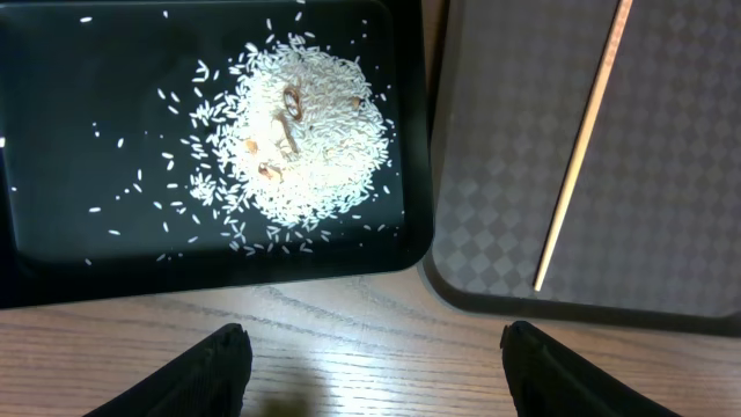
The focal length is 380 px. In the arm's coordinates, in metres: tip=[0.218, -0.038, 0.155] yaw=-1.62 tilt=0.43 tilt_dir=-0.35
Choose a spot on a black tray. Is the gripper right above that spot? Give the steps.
Black tray: at (83, 70)
Spot straight below the gripper: (339, 247)
Error right in the image ≈ -0.162 m
Error up in the image ≈ 0.114 m
Image right, in the arm's axes = (cos(yaw), sin(yaw)) = (cos(-1.62), sin(-1.62)) = (-0.049, -0.999)
Image up, in the arm's axes = (-sin(yaw), cos(yaw)) = (0.999, -0.049)
Move = error right · image right + error up · image up = -0.162 · (-0.049, -0.999) + 0.114 · (0.999, -0.049) = (0.122, 0.156) m
Target = tip + move = (0.218, -0.038) + (0.122, 0.156) = (0.340, 0.118) m
Distance to move = √(0.122² + 0.156²) = 0.198 m
Lined up (within 0.02 m)? 0.198 ≥ 0.02, so no
